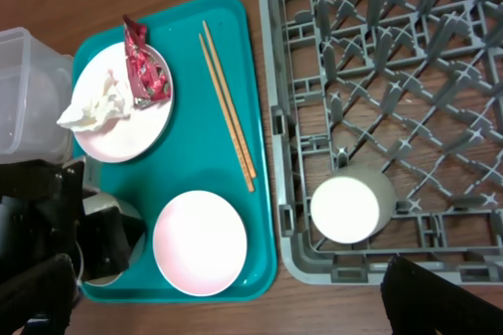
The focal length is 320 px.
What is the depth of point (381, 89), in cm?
36.9
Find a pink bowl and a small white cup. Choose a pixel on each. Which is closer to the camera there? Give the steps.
Pink bowl: at (201, 232), depth ≈ 41.2 cm
Small white cup: at (353, 202), depth ≈ 26.2 cm
Compare the depths: 26.2 < 41.2
Answer: small white cup
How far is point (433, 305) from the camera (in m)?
0.072
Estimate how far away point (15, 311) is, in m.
0.070
